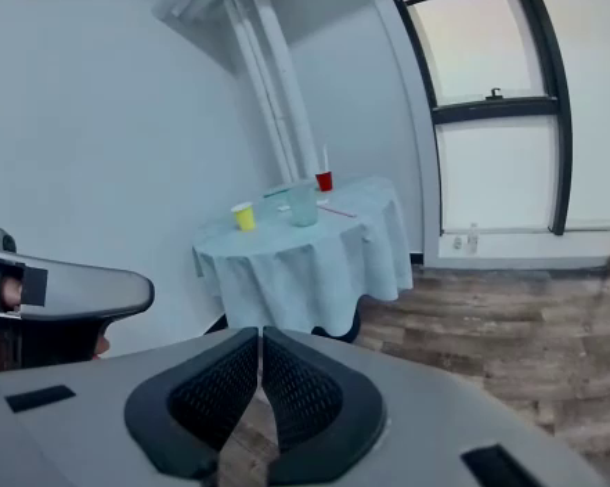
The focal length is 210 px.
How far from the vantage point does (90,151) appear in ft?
1.699

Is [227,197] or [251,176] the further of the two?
[251,176]

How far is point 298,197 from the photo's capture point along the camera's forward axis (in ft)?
1.685

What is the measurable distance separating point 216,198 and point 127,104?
698 mm

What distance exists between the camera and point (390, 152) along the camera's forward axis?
44.42 inches

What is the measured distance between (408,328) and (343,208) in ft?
2.558

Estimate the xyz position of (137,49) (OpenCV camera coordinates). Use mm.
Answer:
(-798, -996, 578)

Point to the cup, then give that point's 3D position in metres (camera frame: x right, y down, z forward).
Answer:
[300, 205], at (-0.009, -0.096, 0.526)

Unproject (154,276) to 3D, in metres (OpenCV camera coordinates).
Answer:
(-0.704, 0.170, 0.827)

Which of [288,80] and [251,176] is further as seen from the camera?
[251,176]

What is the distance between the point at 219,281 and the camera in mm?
557

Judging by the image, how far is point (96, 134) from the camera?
524mm

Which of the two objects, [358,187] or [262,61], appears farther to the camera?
[262,61]

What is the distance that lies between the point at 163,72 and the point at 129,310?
1.314 m

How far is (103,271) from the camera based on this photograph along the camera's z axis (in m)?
0.084

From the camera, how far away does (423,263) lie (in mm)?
1369

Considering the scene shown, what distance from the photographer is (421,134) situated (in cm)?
100.1

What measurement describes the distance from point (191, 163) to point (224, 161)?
0.251 metres
